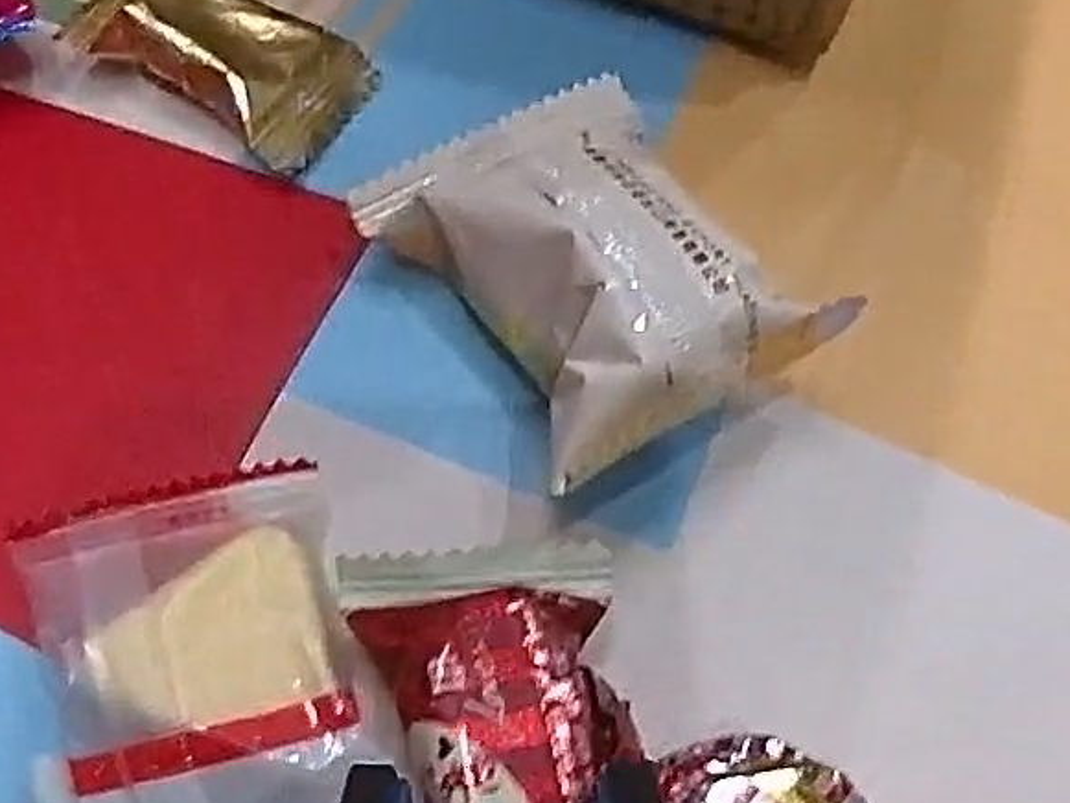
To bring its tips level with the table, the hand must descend 1.8 cm.
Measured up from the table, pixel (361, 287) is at 0.0 cm.
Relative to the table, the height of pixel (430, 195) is 1.9 cm.
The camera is 15.2 cm above the table.
